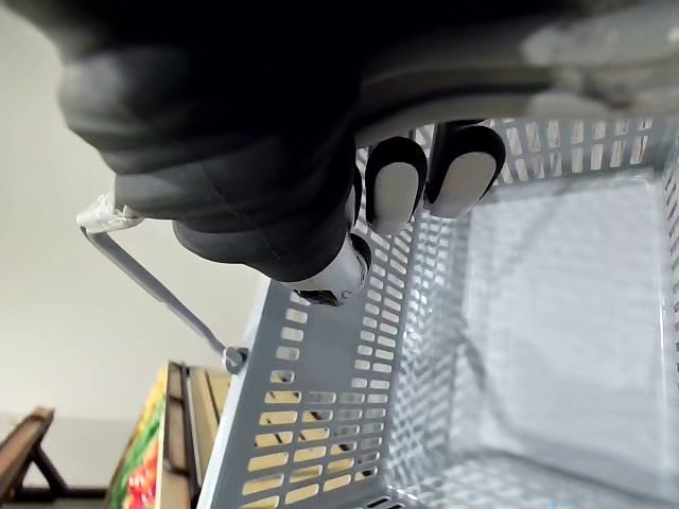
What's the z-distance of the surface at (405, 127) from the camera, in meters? 0.074 m
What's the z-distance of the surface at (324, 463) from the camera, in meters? 0.260 m
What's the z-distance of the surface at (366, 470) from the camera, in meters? 0.289 m
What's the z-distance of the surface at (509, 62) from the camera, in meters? 0.058 m
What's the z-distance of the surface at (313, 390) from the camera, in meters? 0.266 m
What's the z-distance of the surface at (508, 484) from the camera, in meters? 0.255 m
